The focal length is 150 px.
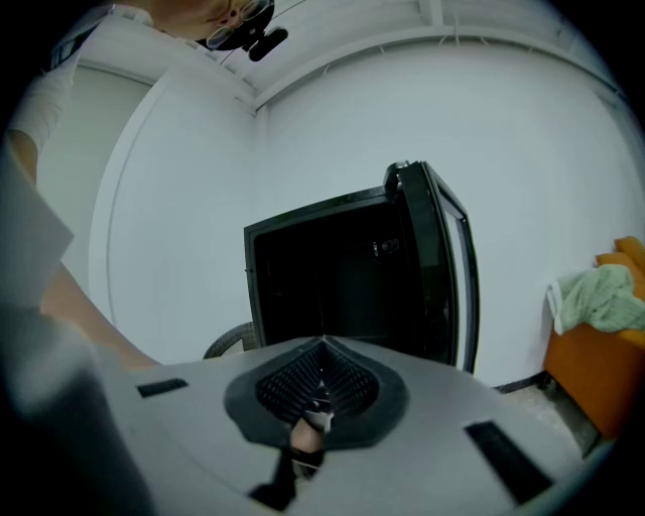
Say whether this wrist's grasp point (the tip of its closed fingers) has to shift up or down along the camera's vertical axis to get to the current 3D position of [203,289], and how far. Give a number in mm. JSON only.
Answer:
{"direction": "down", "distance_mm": 119}

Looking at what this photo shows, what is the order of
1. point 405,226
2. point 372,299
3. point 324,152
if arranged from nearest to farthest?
point 405,226, point 372,299, point 324,152

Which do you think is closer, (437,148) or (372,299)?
(372,299)

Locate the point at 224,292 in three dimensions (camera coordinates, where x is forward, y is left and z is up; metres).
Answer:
(0.810, 0.604, -0.206)

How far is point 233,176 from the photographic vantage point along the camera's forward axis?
3.137 ft

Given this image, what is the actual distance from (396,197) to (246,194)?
1.165m

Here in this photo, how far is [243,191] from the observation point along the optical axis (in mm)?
1027

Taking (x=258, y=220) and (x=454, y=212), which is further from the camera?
(x=258, y=220)

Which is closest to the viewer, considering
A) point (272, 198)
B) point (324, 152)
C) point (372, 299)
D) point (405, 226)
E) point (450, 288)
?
point (450, 288)

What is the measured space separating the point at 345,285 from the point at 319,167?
2.581 feet

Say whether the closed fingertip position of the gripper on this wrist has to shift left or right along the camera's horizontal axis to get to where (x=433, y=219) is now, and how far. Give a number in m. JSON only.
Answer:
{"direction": "right", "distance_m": 0.147}

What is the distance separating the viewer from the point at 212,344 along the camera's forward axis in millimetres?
674

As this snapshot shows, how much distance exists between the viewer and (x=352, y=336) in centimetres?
52.1

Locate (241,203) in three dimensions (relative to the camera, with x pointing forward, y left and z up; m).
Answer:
(1.003, 0.611, 0.409)

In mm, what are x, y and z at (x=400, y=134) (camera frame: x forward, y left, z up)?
(701, -453, 740)

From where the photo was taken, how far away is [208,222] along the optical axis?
2.551 ft

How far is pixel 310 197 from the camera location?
92.5cm

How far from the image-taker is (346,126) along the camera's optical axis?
2.743ft

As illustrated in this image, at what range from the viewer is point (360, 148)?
80.1 cm

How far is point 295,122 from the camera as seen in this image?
1007 mm

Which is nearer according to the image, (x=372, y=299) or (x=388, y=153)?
(x=372, y=299)

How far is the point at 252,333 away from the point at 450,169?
4.669 feet

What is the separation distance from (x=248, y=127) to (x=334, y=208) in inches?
63.07

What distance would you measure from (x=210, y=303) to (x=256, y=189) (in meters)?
0.905

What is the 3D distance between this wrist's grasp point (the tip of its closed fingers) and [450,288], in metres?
0.172

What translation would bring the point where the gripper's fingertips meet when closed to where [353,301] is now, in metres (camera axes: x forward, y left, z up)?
(0.424, -0.110, -0.103)

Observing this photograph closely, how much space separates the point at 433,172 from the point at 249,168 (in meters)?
1.359
